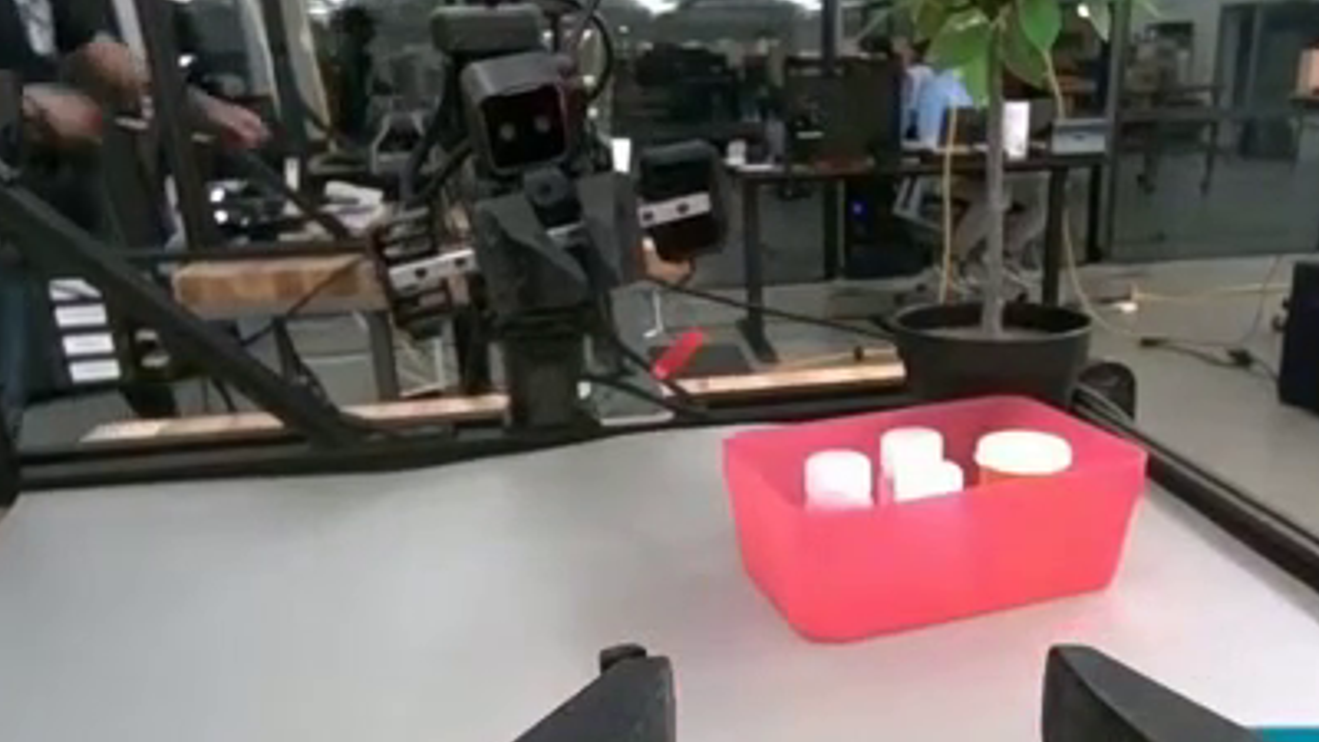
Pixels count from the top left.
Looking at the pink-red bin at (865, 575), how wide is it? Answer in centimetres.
Roughly 19.2 centimetres.
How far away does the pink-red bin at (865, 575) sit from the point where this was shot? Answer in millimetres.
It's roughly 464 millimetres from the lens.
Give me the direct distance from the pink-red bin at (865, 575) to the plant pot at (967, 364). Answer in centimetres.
Close to 18.5 centimetres.
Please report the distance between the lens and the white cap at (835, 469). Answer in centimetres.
It's 51.8 centimetres away.
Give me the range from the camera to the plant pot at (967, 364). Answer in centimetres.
Maybe 59.7 centimetres.
